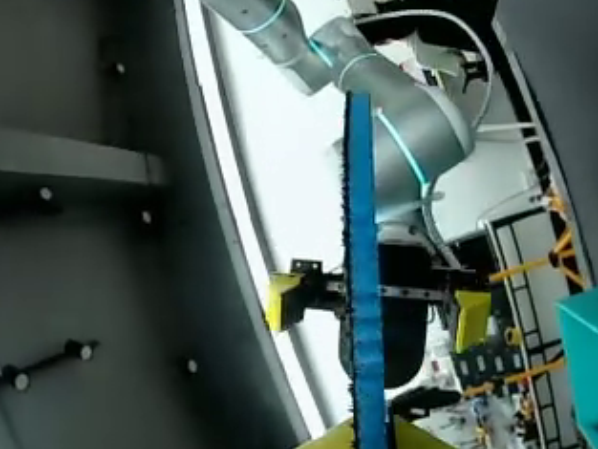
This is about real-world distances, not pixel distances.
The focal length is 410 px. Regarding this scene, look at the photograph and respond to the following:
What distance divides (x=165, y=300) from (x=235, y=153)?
1.380 meters

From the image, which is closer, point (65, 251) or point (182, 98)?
point (65, 251)

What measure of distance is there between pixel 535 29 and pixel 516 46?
0.154 meters

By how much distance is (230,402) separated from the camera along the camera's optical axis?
3231 mm

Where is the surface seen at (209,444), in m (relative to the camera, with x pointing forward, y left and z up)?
(2.960, 0.826, -1.779)

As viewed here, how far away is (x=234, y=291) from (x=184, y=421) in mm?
1139

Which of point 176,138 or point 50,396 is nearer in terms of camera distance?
point 50,396

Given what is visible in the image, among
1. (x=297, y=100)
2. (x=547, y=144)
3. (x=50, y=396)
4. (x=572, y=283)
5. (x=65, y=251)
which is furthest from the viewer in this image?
(x=297, y=100)

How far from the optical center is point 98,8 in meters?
3.264

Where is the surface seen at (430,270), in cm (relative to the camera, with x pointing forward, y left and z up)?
(26.9, -9.1, -3.2)

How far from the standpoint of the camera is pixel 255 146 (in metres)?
3.531

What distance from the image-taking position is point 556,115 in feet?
2.315

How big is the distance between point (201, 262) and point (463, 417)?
2.607 m

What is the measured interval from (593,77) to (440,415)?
326.3cm

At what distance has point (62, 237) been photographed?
2.432 metres

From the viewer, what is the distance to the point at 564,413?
265.1 cm

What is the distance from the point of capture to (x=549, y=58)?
63.9 cm

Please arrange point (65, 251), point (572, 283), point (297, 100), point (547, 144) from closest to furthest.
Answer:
point (547, 144), point (65, 251), point (572, 283), point (297, 100)

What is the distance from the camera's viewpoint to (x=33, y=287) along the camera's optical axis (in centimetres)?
206.3

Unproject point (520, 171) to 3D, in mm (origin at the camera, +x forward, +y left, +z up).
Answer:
(2796, -1703, 455)

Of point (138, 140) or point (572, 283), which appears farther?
point (138, 140)

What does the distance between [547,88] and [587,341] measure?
533mm

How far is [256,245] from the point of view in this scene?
10.840ft
